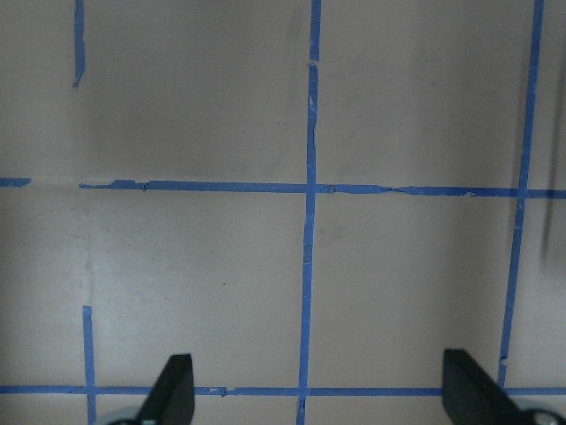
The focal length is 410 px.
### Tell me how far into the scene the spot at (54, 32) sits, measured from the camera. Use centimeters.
41.7 centimeters.

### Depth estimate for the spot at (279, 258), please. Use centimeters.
46.0 centimeters.

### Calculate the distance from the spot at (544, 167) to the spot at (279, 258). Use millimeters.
312 millimeters.

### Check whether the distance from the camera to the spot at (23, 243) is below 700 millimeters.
Yes.

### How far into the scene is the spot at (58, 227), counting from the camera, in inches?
17.5 inches.

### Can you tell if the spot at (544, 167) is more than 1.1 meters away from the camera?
No.

